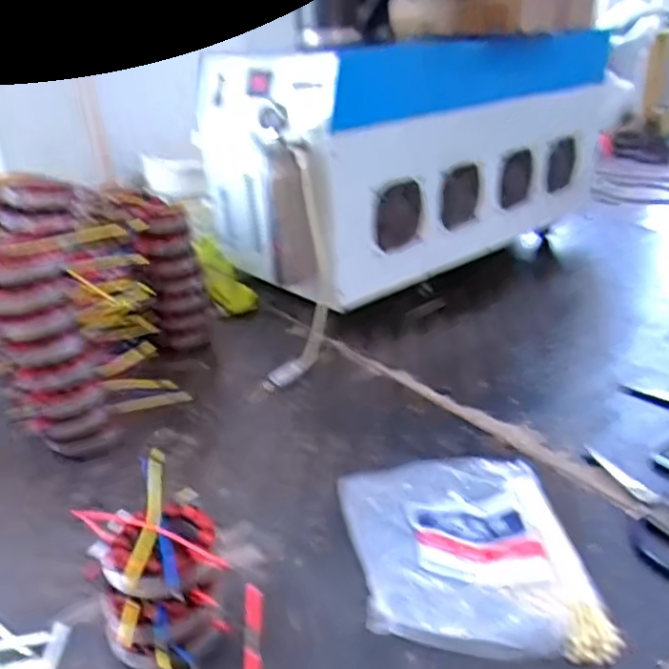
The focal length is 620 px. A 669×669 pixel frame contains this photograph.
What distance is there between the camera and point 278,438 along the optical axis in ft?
2.517

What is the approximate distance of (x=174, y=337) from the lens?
3.285 feet

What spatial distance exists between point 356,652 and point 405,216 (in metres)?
0.703

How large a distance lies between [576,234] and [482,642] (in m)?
1.093

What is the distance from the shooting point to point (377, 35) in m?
0.925

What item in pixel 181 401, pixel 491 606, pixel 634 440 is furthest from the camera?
pixel 181 401

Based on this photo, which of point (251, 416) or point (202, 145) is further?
point (202, 145)

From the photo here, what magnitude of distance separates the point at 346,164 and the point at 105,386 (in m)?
0.456

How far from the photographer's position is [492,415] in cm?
80.4

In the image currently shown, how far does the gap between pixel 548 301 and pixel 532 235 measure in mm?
343

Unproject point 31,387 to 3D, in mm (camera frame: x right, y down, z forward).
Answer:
(-341, 60, 704)

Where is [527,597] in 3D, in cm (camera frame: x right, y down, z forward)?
(15.9, 21.6, 51.4)

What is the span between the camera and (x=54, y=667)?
495mm

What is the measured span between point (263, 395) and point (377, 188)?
1.209 ft

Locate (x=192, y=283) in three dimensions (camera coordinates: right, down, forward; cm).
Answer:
(-22.0, -7.9, 96.5)

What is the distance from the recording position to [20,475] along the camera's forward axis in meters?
0.739

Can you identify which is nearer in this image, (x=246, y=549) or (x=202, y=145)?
(x=246, y=549)

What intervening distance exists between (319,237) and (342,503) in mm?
408

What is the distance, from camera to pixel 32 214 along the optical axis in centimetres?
82.3

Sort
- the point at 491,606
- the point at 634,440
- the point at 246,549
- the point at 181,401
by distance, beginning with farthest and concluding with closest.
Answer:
the point at 181,401 > the point at 634,440 > the point at 246,549 > the point at 491,606

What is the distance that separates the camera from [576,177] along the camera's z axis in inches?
52.72

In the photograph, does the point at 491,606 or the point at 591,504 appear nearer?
the point at 491,606

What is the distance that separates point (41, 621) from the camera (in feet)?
1.764
